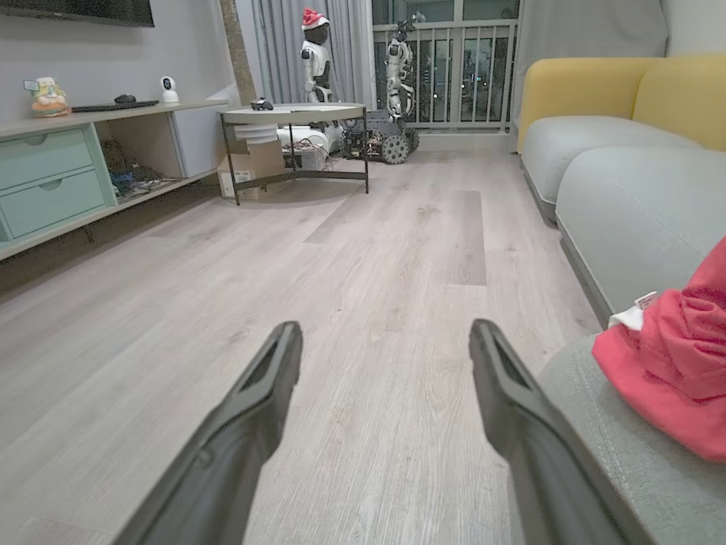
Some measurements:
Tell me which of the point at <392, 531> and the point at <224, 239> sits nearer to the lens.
The point at <392, 531>.
